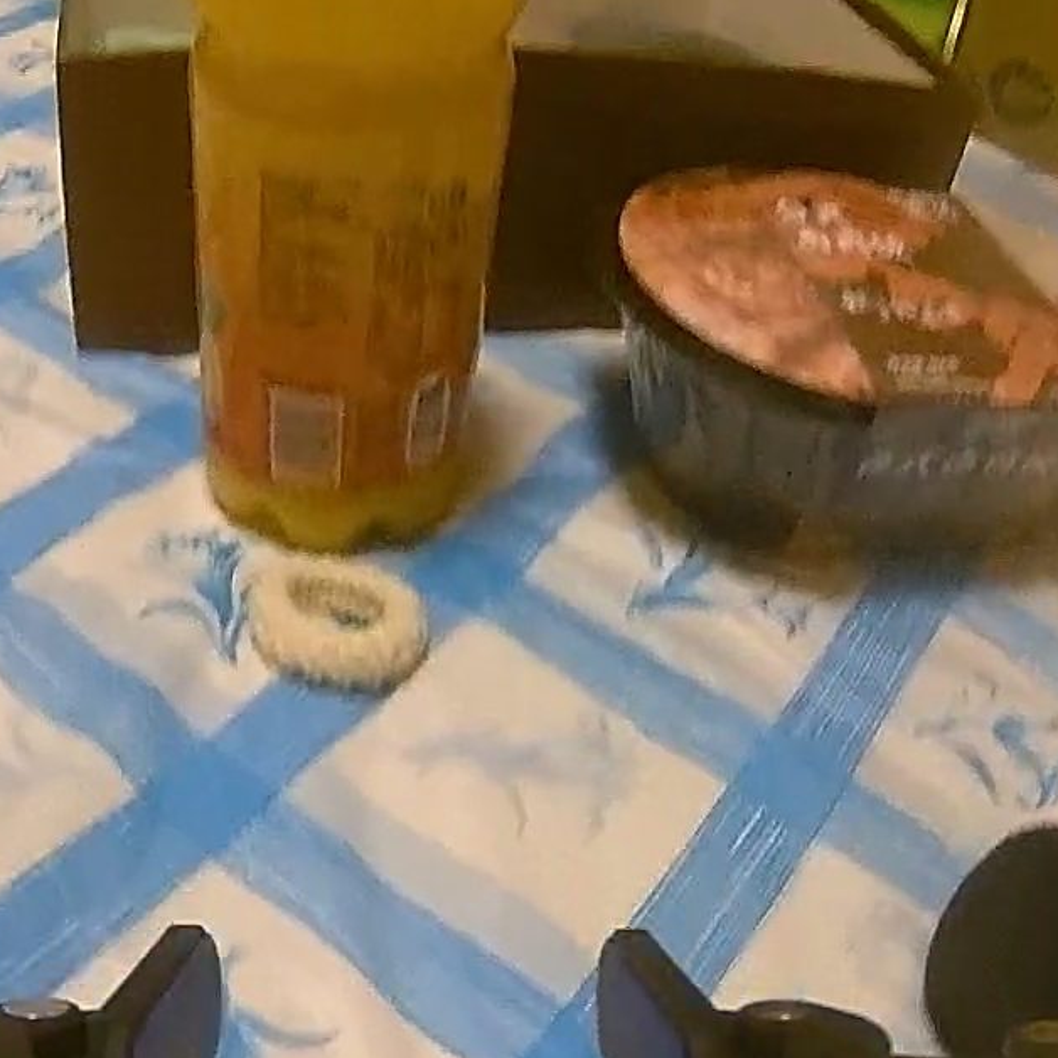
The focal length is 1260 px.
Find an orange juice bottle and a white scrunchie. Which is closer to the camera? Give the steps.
Orange juice bottle: at (349, 69), depth ≈ 27.6 cm
White scrunchie: at (337, 625), depth ≈ 36.4 cm
Compare the depths: 27.6 < 36.4
Closer: orange juice bottle
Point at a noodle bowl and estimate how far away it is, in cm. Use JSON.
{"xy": [898, 376], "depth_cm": 33.3}
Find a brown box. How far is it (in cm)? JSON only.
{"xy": [541, 206], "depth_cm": 42.5}
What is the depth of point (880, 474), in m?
0.366
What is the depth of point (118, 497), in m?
0.397
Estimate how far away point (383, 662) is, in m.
0.349
